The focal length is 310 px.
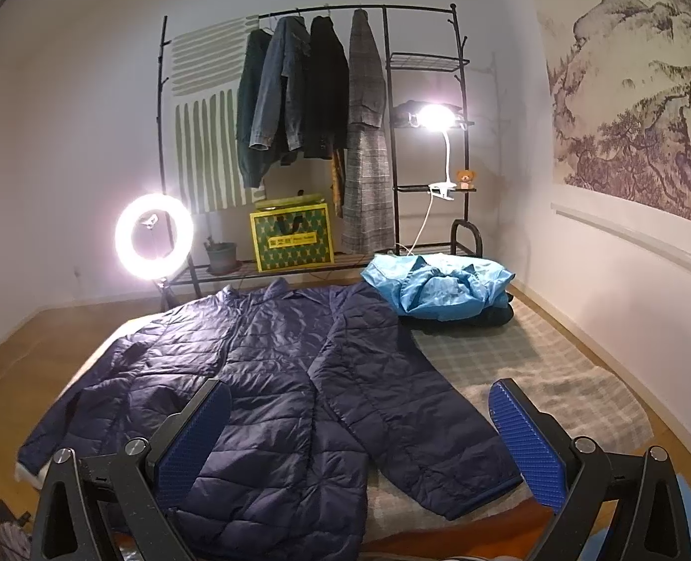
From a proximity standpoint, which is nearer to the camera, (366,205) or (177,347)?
(177,347)

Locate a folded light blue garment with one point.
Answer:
[436, 287]

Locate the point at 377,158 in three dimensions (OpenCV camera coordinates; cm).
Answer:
(11.5, -46.4, 110.2)

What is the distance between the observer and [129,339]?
693 mm

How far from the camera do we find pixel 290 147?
1069mm

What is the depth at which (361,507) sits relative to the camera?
25.3cm

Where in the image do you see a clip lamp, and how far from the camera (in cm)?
(434, 116), 94.3 cm

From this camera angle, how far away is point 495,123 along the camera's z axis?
146.9 centimetres

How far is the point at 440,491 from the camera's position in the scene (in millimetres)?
262

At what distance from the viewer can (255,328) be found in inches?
26.21

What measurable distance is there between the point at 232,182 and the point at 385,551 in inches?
53.41

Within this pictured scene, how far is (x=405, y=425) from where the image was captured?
357 millimetres

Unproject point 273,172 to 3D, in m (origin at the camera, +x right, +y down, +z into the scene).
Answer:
(-0.337, -0.499, 1.335)

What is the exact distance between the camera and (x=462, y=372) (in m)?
0.481

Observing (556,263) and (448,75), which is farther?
(448,75)

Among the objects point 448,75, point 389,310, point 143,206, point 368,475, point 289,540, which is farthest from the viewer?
point 448,75

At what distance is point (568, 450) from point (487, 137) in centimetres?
185.9

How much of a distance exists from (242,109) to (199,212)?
0.509 meters

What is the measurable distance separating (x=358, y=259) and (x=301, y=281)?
0.356 m

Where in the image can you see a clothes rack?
(389, 85)
